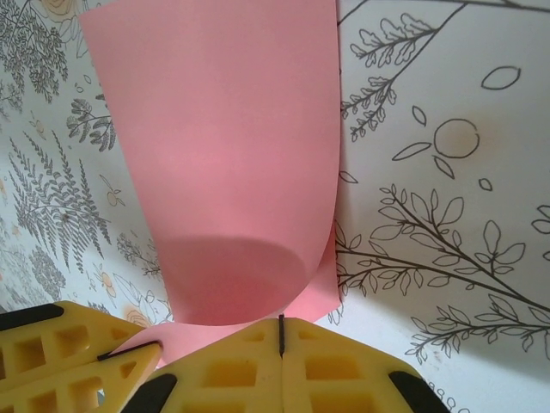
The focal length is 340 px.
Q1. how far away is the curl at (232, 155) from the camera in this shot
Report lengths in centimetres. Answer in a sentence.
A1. It's about 11.0 cm away.

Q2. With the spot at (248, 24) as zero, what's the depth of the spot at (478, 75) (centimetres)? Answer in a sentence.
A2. Depth difference is -2.4 cm.

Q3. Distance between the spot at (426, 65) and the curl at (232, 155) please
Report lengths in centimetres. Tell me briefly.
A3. 6.2 cm or so.

